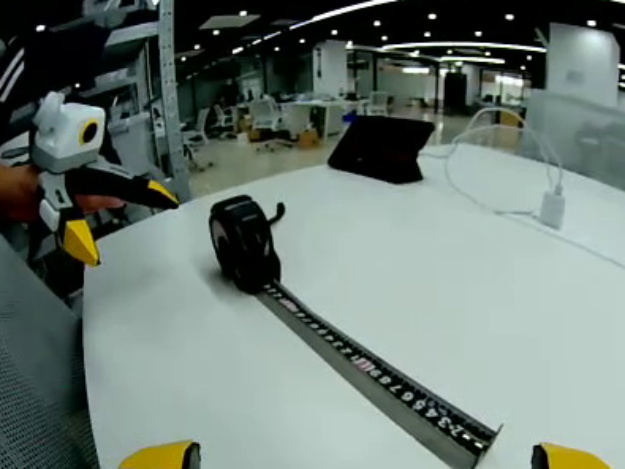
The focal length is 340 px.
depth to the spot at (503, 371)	0.6 feet
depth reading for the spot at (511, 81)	14.7 feet
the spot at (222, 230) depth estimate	1.1 feet
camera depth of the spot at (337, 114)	15.3 feet
